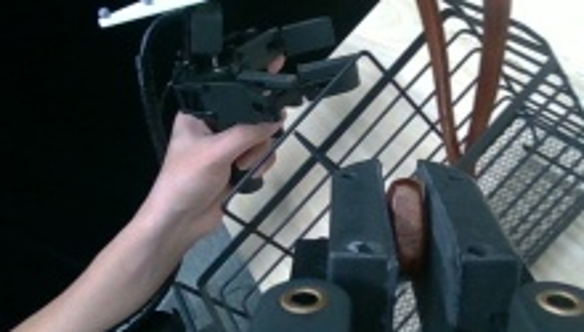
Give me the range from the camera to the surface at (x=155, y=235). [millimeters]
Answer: 433 mm or so.
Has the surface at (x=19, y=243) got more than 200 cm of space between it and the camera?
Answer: No
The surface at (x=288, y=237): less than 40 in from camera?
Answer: Yes
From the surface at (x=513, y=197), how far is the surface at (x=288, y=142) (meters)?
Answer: My estimate is 0.239 m.
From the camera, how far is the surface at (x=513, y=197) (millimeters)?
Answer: Roughly 363 mm from the viewpoint.
